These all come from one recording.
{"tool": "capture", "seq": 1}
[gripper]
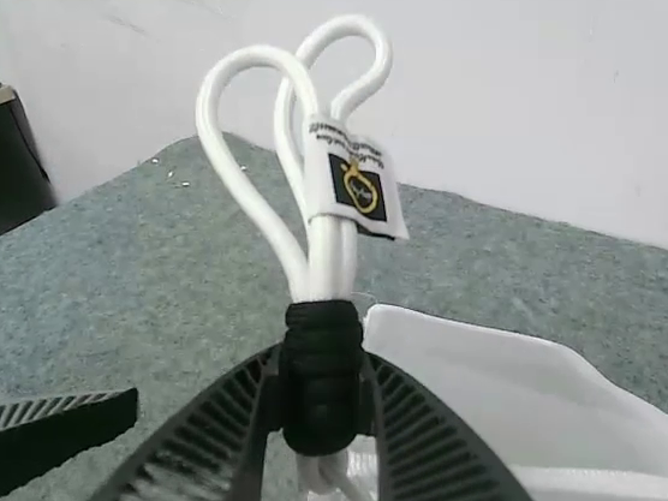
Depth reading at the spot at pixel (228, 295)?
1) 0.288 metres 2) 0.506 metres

2) 0.506 metres

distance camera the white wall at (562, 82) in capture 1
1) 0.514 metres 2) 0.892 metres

1) 0.514 metres

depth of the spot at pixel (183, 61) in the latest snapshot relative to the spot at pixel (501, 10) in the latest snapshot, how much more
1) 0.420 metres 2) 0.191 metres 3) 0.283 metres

3) 0.283 metres

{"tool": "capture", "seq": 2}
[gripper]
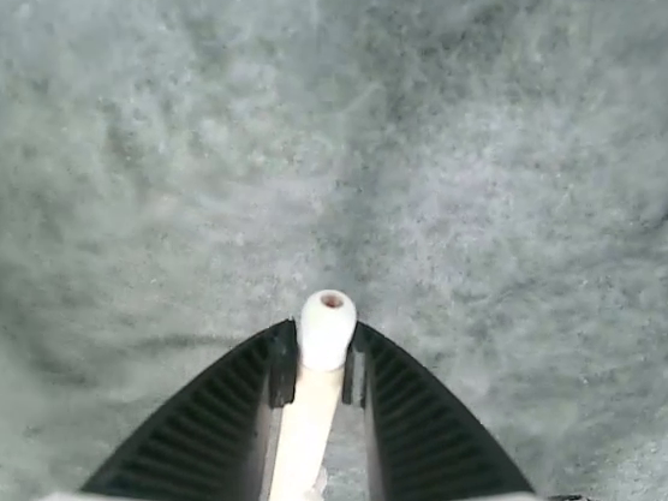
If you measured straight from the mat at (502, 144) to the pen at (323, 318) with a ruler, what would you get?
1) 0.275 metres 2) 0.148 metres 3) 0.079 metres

3) 0.079 metres

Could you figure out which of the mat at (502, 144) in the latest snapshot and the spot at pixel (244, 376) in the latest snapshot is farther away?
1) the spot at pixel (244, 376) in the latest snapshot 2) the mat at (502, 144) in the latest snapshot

2) the mat at (502, 144) in the latest snapshot

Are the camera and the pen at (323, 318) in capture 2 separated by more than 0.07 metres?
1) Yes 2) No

1) Yes

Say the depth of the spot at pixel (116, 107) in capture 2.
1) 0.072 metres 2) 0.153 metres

2) 0.153 metres

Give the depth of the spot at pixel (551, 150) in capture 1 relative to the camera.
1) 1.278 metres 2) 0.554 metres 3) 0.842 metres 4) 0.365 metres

2) 0.554 metres

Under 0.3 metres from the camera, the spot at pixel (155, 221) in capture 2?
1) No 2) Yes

2) Yes

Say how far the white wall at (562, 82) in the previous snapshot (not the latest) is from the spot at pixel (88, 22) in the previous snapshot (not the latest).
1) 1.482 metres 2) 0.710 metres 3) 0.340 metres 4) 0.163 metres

2) 0.710 metres

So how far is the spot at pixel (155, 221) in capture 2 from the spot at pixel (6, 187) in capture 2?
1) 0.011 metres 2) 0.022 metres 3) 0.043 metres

3) 0.043 metres

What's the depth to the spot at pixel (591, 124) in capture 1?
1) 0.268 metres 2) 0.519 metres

2) 0.519 metres

